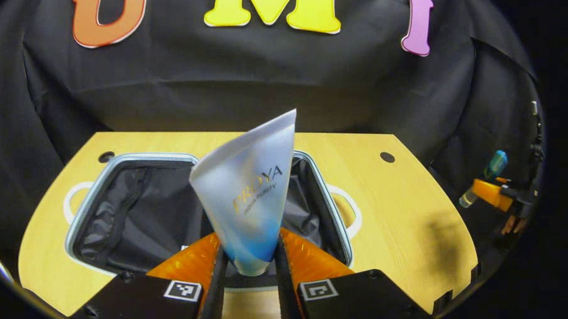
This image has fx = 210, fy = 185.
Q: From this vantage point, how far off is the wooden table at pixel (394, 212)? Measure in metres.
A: 0.405 m
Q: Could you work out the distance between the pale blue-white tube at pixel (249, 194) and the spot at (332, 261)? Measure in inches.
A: 2.7 in
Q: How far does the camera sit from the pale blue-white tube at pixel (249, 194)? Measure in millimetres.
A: 82 mm
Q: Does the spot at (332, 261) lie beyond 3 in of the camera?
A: yes
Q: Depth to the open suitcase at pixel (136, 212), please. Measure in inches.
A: 10.6 in
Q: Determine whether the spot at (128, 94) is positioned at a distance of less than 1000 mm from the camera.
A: yes
